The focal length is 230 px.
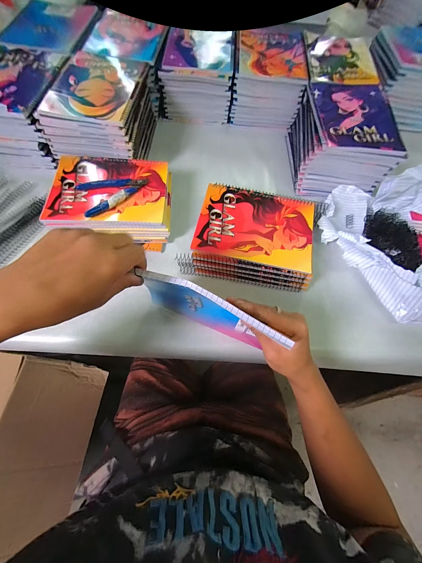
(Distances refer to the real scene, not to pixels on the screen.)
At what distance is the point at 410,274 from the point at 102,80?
63.7 centimetres

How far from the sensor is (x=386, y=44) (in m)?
0.56

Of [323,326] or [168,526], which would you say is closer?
[168,526]

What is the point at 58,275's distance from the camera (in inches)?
6.75

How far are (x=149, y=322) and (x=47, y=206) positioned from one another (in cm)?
26.0

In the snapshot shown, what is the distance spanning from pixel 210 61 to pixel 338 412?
67.9cm

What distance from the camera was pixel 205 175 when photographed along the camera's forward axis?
510 mm

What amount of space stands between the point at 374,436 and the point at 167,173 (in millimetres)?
1346

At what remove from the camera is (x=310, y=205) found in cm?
41.6

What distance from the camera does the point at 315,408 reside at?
0.28 m

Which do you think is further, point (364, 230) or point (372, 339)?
point (364, 230)

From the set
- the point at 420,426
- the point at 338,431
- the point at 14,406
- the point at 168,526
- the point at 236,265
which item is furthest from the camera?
the point at 420,426

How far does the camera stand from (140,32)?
51.3 centimetres

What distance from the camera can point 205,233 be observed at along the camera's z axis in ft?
1.26

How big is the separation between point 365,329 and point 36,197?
661 millimetres

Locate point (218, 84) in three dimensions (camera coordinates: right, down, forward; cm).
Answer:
(1.7, -42.1, 49.2)

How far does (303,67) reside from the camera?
49.2cm

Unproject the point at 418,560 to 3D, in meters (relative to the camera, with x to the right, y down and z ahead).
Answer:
(0.199, 0.267, 0.220)

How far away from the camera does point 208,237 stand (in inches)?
15.05

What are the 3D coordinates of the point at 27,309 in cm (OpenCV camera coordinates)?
(-12.7, 1.9, 15.9)

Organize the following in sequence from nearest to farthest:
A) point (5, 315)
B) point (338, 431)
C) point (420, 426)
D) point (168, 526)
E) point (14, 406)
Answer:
point (5, 315) < point (168, 526) < point (338, 431) < point (14, 406) < point (420, 426)

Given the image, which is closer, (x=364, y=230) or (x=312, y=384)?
(x=312, y=384)

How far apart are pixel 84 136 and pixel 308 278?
1.529ft
